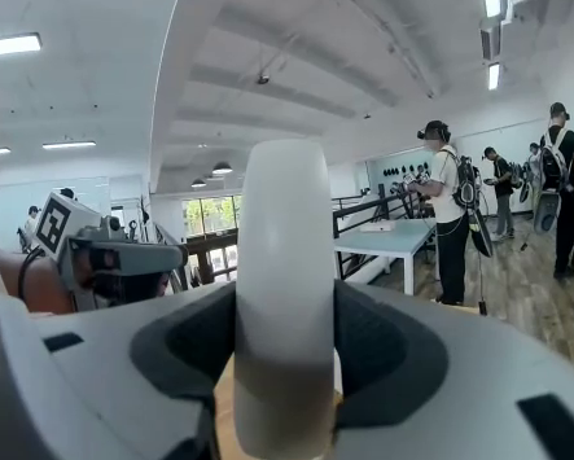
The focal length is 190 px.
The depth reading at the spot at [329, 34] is 2.00 metres.
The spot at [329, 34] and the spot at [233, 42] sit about 1.49 metres from each other.
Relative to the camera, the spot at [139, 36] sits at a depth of 1.43 metres.
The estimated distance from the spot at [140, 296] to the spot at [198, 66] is 3.85 metres.
